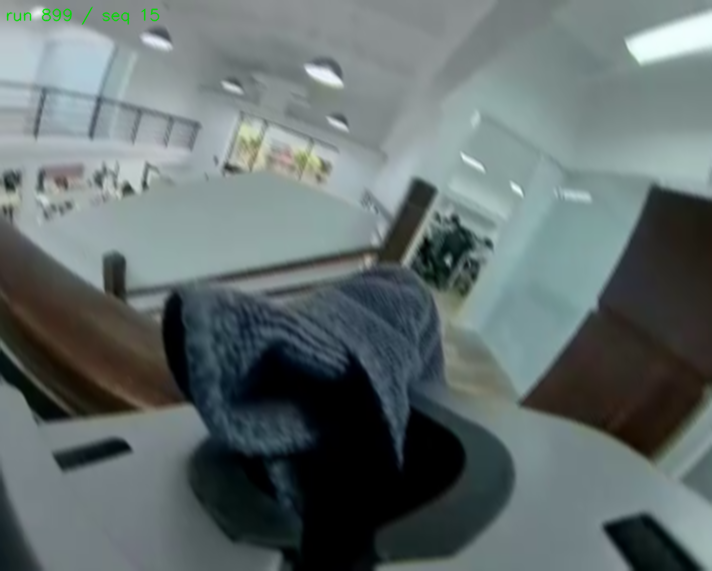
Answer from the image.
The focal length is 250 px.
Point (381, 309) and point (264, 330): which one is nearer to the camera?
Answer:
Point (264, 330).
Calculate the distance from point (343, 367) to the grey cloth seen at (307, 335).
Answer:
Approximately 1.4 centimetres.
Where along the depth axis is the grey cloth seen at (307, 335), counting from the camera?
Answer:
Approximately 6.9 centimetres.
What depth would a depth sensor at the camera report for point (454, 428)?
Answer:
Approximately 6.9 centimetres.
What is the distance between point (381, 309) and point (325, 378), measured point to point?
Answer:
Approximately 3.5 centimetres.
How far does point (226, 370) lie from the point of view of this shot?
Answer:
Approximately 5.7 centimetres.
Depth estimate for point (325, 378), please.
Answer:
Approximately 7.0 centimetres.
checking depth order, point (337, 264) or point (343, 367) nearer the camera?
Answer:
Point (343, 367).
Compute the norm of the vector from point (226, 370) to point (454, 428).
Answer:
Approximately 6.6 centimetres.
